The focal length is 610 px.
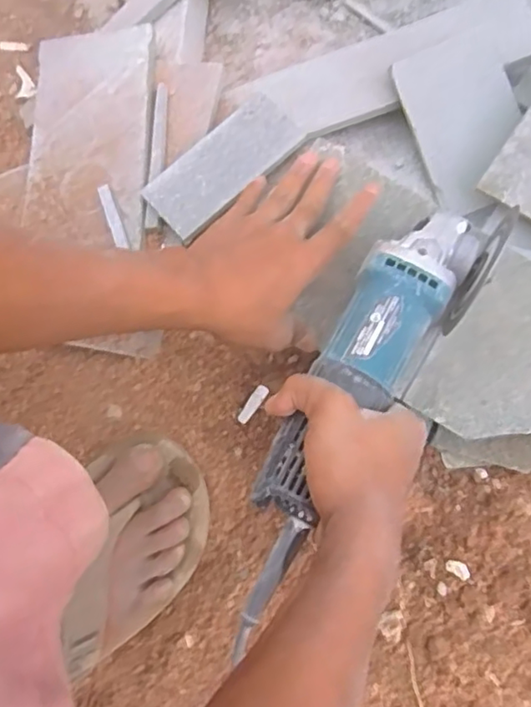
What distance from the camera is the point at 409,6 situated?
613 mm

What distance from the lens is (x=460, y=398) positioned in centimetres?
48.6

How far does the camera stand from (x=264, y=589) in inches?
15.44

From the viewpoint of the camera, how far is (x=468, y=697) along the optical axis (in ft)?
1.613

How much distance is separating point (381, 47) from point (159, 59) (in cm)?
22.1

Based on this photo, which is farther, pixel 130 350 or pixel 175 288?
pixel 130 350

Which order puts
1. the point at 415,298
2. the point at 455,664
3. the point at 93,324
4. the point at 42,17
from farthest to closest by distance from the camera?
the point at 42,17 → the point at 455,664 → the point at 415,298 → the point at 93,324

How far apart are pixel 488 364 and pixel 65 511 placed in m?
0.413

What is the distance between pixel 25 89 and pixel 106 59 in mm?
153

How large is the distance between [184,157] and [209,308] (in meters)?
0.231

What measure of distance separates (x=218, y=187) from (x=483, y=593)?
16.19 inches

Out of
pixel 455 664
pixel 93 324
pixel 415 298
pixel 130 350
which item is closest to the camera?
pixel 93 324

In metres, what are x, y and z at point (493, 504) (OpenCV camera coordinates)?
(0.190, 0.125, 0.520)

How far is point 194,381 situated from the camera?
54.3cm

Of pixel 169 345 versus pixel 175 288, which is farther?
pixel 169 345

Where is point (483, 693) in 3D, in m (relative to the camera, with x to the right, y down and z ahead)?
(0.168, 0.260, 0.492)

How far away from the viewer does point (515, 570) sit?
19.99 inches

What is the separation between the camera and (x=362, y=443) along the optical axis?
1.180 ft

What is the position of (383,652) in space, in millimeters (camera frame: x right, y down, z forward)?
(93, 234, 499)

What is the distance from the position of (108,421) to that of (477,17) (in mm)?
496

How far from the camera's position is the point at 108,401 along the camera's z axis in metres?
0.553

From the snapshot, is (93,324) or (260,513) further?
(260,513)

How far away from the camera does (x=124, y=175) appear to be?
1.860 ft
